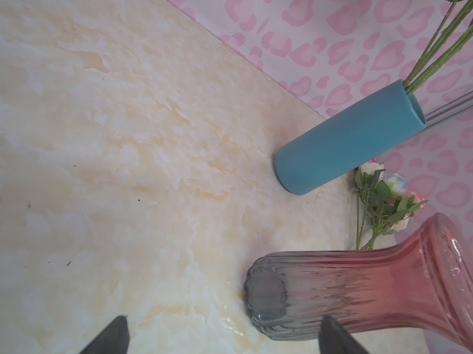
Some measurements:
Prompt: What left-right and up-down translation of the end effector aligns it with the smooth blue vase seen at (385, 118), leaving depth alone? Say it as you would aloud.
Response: right by two hundred twenty-three millimetres, then up by thirty-nine millimetres

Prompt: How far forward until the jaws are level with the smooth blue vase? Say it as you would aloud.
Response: two hundred fifty-five millimetres

